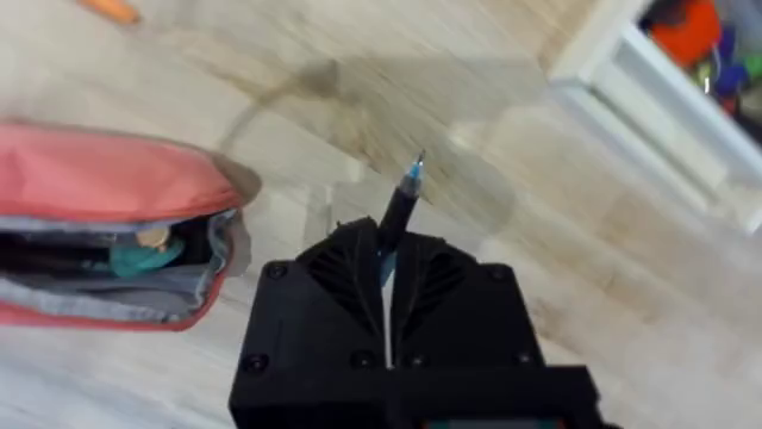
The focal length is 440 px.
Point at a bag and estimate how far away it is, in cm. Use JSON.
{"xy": [120, 203], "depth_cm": 21.1}
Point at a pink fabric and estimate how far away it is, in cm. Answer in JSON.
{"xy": [83, 176], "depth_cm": 20.9}
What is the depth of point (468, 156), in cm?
31.1
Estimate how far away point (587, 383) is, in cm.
9.8
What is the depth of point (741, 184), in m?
0.329
